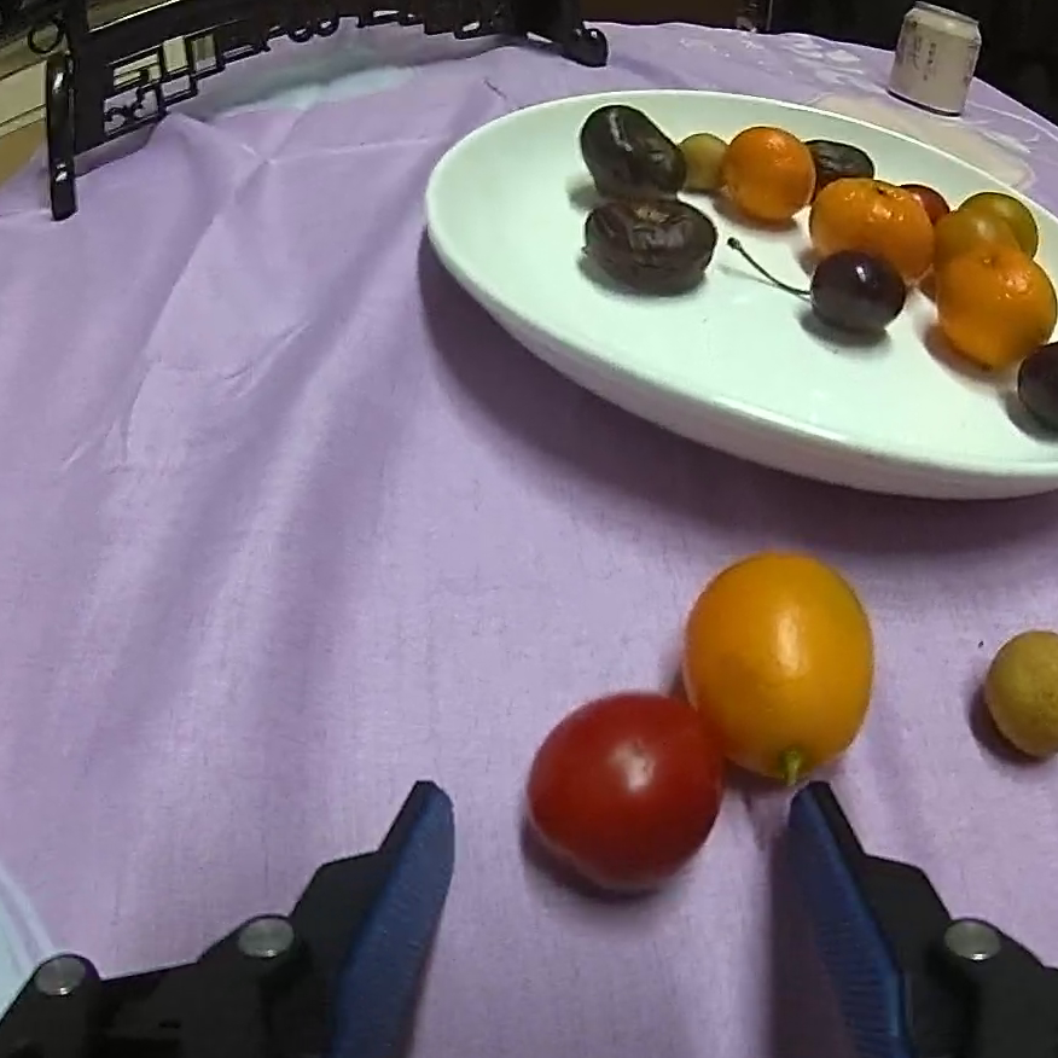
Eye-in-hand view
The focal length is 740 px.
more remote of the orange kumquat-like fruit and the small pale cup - the small pale cup
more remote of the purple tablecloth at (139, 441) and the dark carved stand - the dark carved stand
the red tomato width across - 2.9 centimetres
